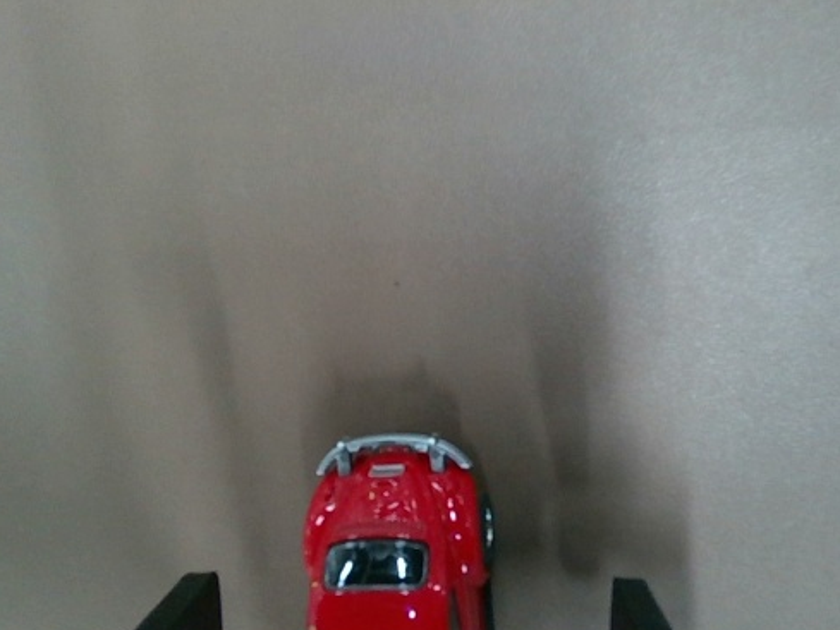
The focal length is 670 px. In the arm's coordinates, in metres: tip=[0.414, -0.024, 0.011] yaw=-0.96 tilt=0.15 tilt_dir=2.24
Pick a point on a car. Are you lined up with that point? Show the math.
Car: pixel (399, 543)
Spot straight below the gripper: (422, 594)
Offset right in the picture ≈ -0.001 m
Offset up in the picture ≈ 0.021 m
Picture right, in the arm's axes = (cos(yaw), sin(yaw)) = (cos(-0.96), sin(-0.96)) = (0.574, -0.819)
Picture up, in the arm's axes = (-sin(yaw), cos(yaw)) = (0.819, 0.574)
Move = offset right × picture right + offset up × picture up = -0.001 × (0.574, -0.819) + 0.021 × (0.819, 0.574) = (0.017, 0.013) m
New position = tip + move = (0.414, -0.024) + (0.017, 0.013) = (0.431, -0.011) m
Length of the move = √(0.017² + 0.013²) = 0.021 m
Lined up (within 0.02 m)? 0.021 ≥ 0.02, so no
